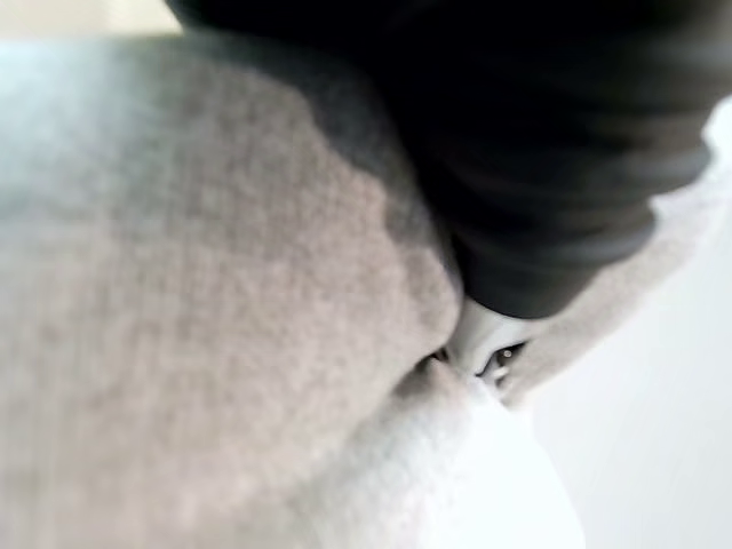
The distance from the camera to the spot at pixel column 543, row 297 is 7.1 cm.
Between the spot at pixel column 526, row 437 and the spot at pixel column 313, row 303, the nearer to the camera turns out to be the spot at pixel column 313, row 303.
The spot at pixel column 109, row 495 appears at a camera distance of 4.6 cm.
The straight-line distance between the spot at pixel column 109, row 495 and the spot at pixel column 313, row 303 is 3.9 cm.
